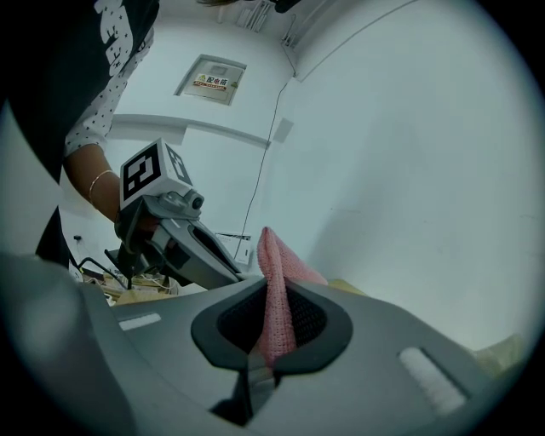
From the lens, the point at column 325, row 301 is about 6.3 cm away.
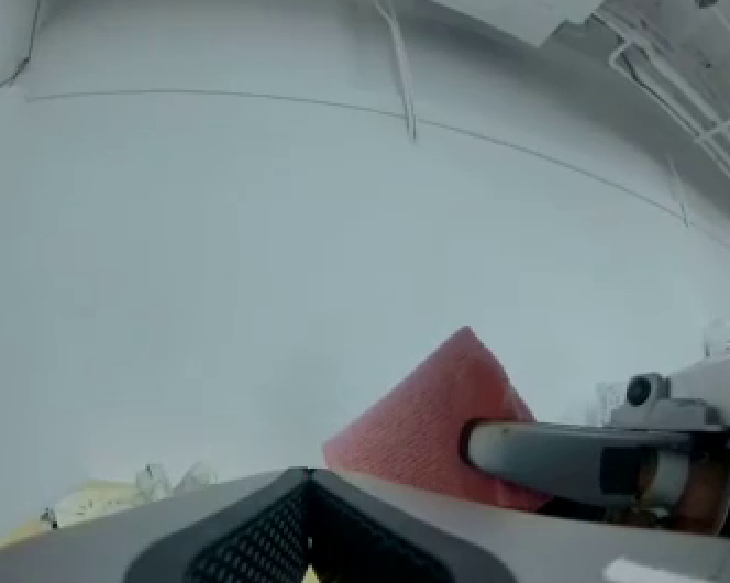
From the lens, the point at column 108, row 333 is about 79.6 cm away.
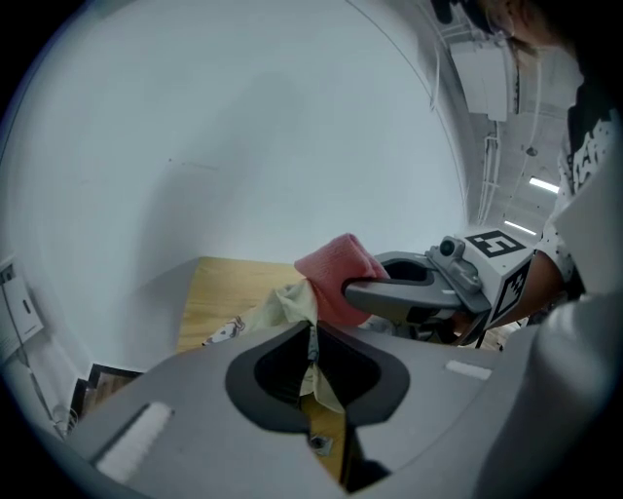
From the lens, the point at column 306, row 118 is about 37.5 cm away.
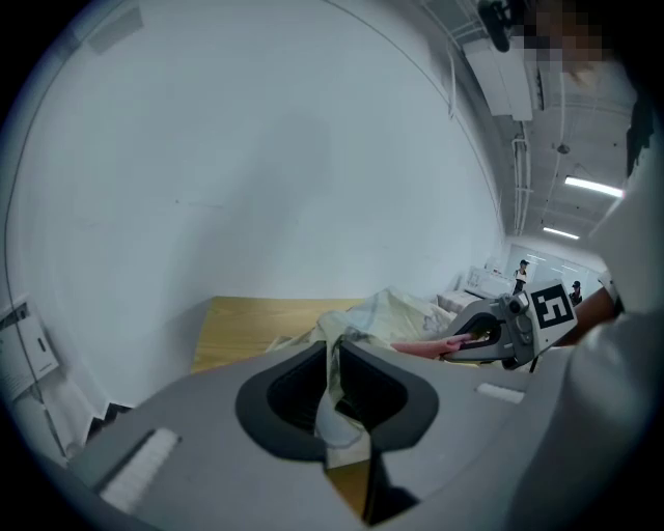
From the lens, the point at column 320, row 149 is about 41.9 cm away.
